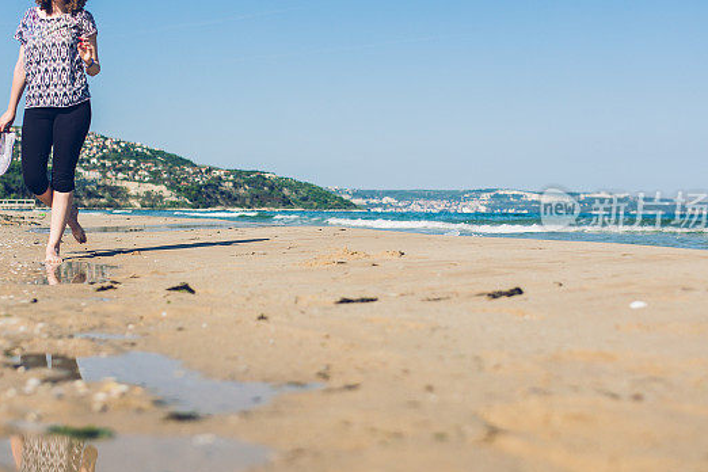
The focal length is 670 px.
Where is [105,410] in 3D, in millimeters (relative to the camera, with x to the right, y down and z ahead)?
(-900, 630, 2370)

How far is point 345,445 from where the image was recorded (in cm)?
206

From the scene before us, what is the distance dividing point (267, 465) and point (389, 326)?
84.9 inches

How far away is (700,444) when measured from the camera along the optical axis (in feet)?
6.87

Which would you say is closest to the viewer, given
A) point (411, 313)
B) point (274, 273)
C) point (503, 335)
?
point (503, 335)

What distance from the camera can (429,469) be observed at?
6.14 feet

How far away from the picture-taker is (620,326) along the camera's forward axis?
3880mm

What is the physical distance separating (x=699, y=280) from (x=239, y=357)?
3.97m

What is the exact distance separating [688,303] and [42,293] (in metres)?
4.62

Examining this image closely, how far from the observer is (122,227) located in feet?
67.7

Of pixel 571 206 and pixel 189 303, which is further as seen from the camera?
pixel 571 206

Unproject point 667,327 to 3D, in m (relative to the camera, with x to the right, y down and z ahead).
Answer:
(1.69, 0.49, 3.79)

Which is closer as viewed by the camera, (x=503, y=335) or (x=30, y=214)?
(x=503, y=335)

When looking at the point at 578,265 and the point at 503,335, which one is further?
the point at 578,265

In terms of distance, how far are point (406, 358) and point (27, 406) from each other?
1.65 metres

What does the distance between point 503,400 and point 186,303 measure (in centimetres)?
291

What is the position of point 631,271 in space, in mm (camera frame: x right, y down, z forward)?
(2455, 314, 6192)

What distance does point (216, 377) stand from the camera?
9.48 ft

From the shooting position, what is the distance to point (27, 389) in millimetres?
2575

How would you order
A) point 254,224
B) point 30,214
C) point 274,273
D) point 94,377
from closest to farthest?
point 94,377
point 274,273
point 254,224
point 30,214

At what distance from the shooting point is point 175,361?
10.4 ft

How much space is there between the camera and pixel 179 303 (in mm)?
4827

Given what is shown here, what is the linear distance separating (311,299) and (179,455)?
10.0 feet
